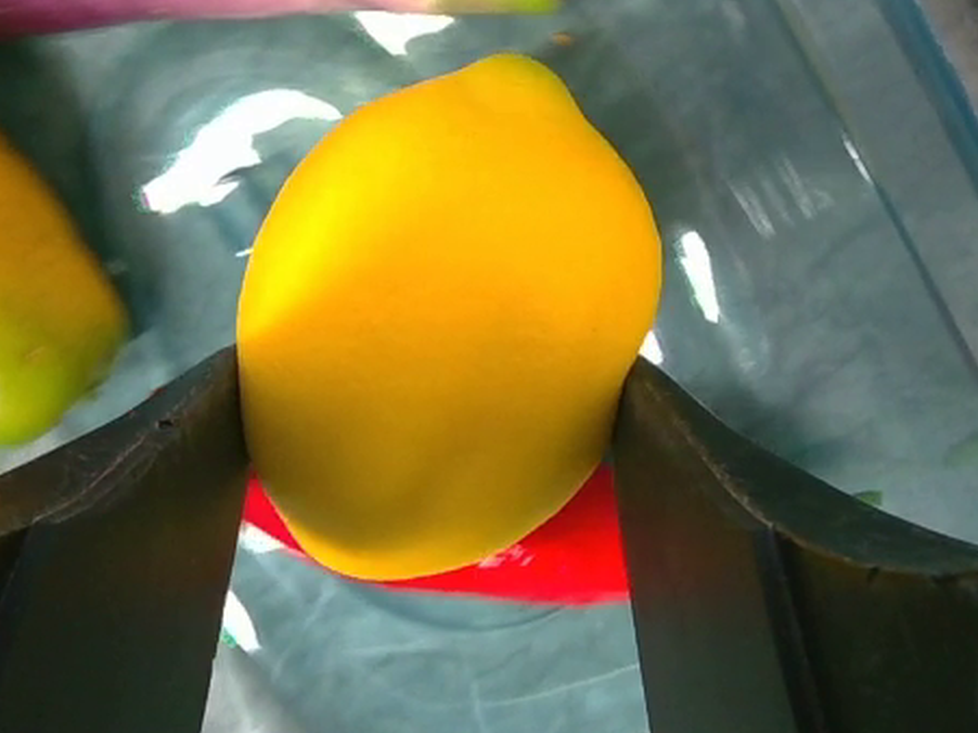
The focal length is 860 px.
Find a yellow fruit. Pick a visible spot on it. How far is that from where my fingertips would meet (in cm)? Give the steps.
Where the fingertips would meet: pixel (430, 372), depth: about 14.9 cm
Yellow fruit: pixel (447, 313), depth: about 11.6 cm
Forward = object depth - fingertip depth = 11.6 - 14.9 = -3.3 cm
Right of the fingertips: about 0.3 cm
Down from the fingertips: about -1.2 cm
Distance = sqrt(forward^2 + right^2 + down^2) = sqrt((-3.3)^2 + 0.3^2 + (-1.2)^2) = 3.5 cm
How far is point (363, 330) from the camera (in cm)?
11.6
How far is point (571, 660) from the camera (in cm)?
23.5
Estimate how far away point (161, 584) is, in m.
0.10
